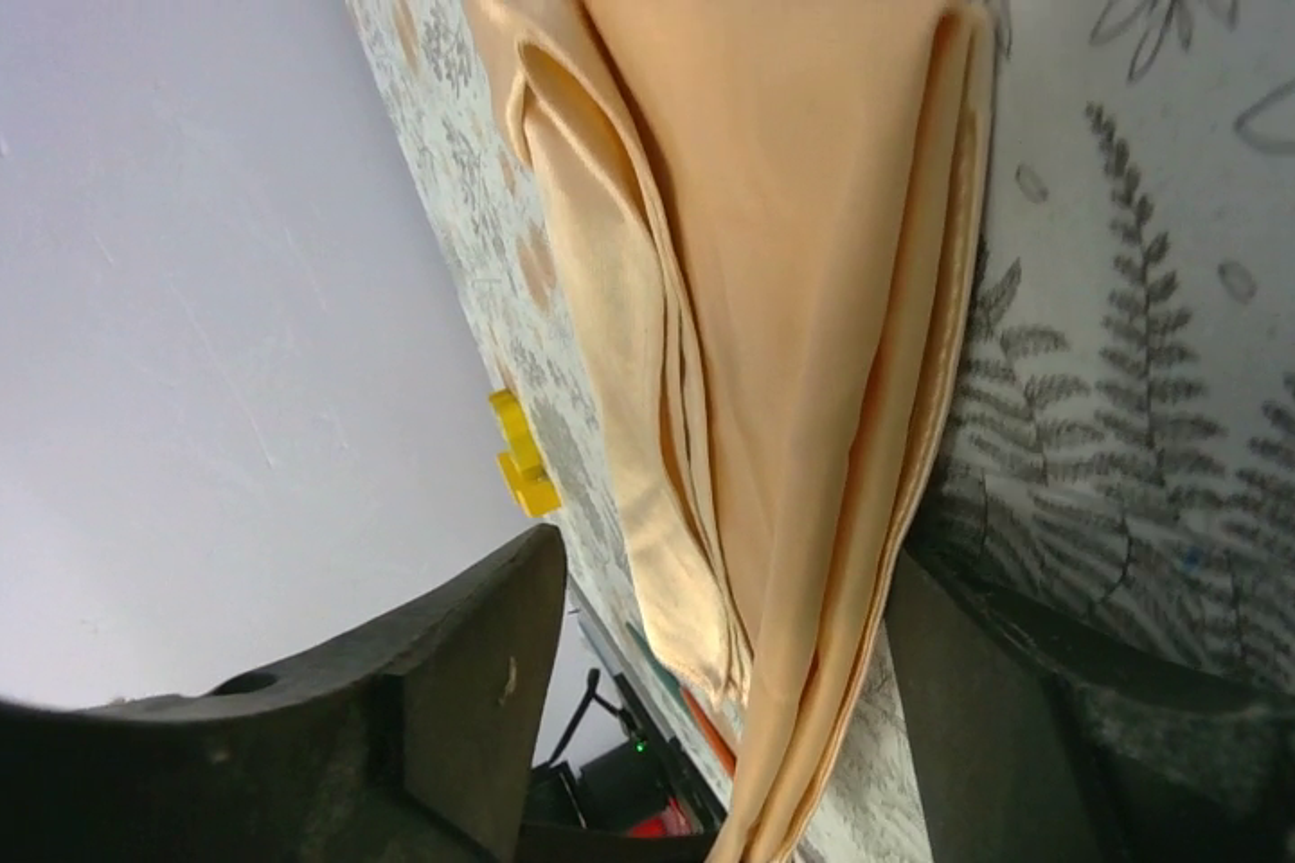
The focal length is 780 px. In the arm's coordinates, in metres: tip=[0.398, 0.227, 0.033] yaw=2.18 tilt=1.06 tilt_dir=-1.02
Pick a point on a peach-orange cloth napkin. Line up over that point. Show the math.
Peach-orange cloth napkin: at (749, 135)
Spot straight below the gripper: (849, 476)
Offset right in the picture ≈ -0.030 m
Offset up in the picture ≈ 0.061 m
Picture right, in the arm's axes = (cos(yaw), sin(yaw)) = (cos(2.18), sin(2.18)) = (-0.572, 0.820)
Picture up, in the arm's axes = (-sin(yaw), cos(yaw)) = (-0.820, -0.572)
Move = offset right · picture right + offset up · picture up = -0.030 · (-0.572, 0.820) + 0.061 · (-0.820, -0.572) = (-0.033, -0.059) m
Target = tip + move = (0.398, 0.227) + (-0.033, -0.059) = (0.365, 0.168) m
Distance to move = √((-0.033)² + (-0.059)²) = 0.068 m
Lined up already (within 0.02 m)? 0.068 ≥ 0.02, so no
